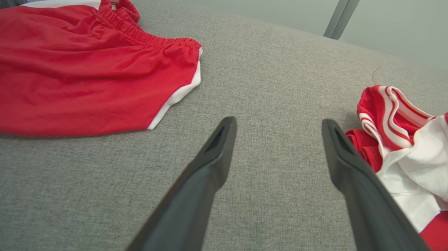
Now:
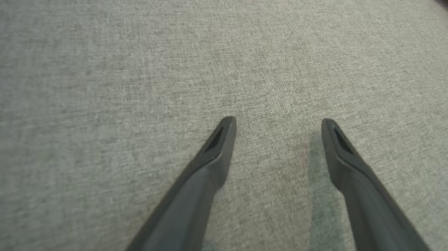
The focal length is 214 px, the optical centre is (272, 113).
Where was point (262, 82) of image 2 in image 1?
[319, 96]
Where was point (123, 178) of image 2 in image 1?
[274, 106]
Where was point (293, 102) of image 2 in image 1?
[330, 105]
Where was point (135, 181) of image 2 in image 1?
[277, 107]
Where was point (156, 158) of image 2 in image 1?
[283, 104]
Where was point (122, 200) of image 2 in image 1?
[273, 110]
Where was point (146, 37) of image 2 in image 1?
[281, 72]
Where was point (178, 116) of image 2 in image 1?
[290, 96]
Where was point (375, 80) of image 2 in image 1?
hidden
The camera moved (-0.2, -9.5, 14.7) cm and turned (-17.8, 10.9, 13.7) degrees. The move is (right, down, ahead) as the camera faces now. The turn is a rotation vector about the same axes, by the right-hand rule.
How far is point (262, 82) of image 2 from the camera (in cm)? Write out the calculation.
In image 1: (319, 96)
Lens distortion: small
With the camera's turn undone = (319, 96) rotated by (17.8, -10.9, -13.7) degrees = (266, 20)
Disparity in y = 20 - 82 = -62 px
Pixels from centre = 20 - 113 = -93 px
Depth = (focal length · move down - pixels from centre · move ahead) / disparity = (214 · (-9.5) - (-93) · 14.7) / (-62) = (-2033 - (-1367.1)) / (-62) = -665.9 / (-62) = 10.7 cm
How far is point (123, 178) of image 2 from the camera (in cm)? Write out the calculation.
In image 1: (274, 106)
Lens distortion: small
With the camera's turn undone = (274, 106) rotated by (17.8, -10.9, -13.7) degrees = (221, 41)
Disparity in y = 41 - 178 = -137 px
Pixels from centre = 41 - 113 = -72 px
Depth = (focal length · move down - pixels from centre · move ahead) / disparity = (214 · (-9.5) - (-72) · 14.7) / (-137) = (-2033 - (-1058.4)) / (-137) = -974.6 / (-137) = 7.1 cm
